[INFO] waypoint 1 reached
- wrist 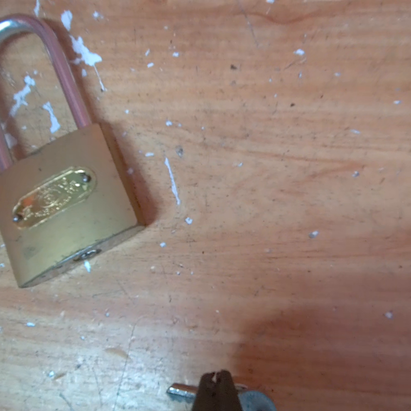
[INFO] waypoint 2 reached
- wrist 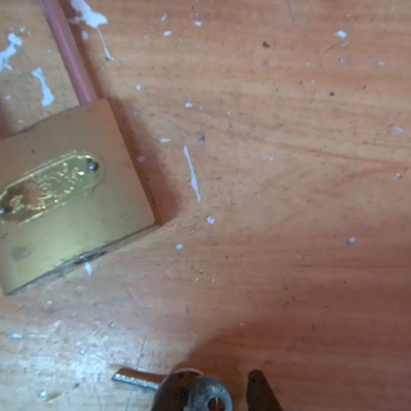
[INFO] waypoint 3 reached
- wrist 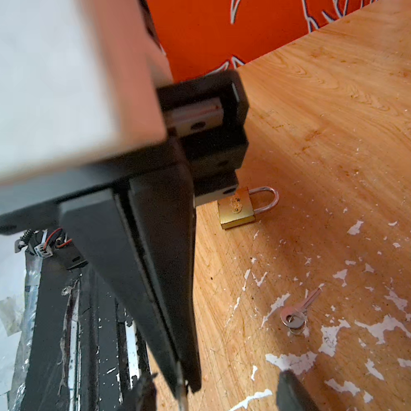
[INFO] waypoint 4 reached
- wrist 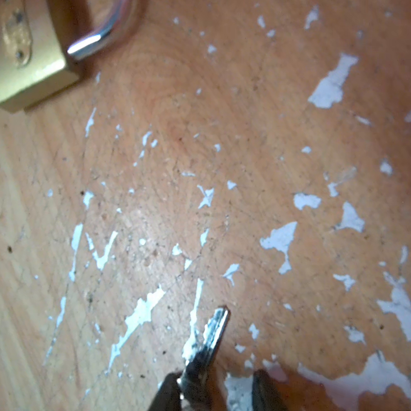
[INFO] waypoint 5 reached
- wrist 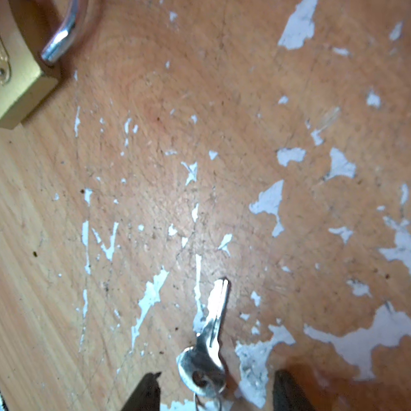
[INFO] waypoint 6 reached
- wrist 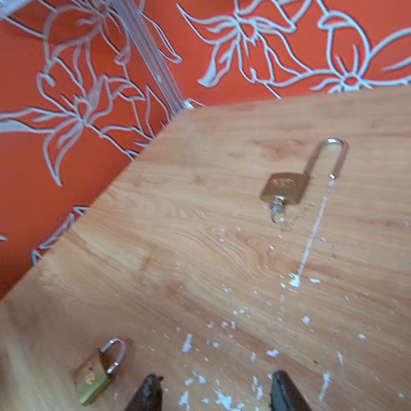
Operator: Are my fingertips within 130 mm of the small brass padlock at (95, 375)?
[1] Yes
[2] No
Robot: 2
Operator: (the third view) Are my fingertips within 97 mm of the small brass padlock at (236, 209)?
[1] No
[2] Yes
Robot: 1
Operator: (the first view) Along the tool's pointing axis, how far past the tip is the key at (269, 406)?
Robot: 6 mm
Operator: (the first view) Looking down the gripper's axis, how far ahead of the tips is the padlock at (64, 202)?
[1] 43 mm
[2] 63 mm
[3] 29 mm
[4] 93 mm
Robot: 1
